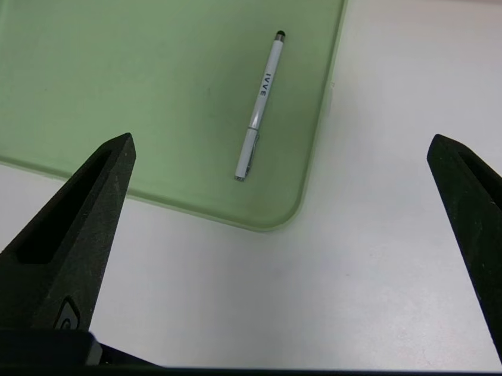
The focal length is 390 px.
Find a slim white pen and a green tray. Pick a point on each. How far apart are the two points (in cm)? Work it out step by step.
Slim white pen: at (252, 132), depth: about 34.4 cm
Green tray: at (131, 30), depth: about 39.1 cm
Gap across the image: about 16.4 cm
Depth gap = 39.1 - 34.4 = 4.7 cm
Straight-line distance = sqrt(gap across the image^2 + depth gap^2) = sqrt(16.4^2 + 4.7^2) = 17.1 cm
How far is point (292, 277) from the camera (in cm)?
32.9
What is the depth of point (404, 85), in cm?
32.4
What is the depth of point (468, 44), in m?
0.316
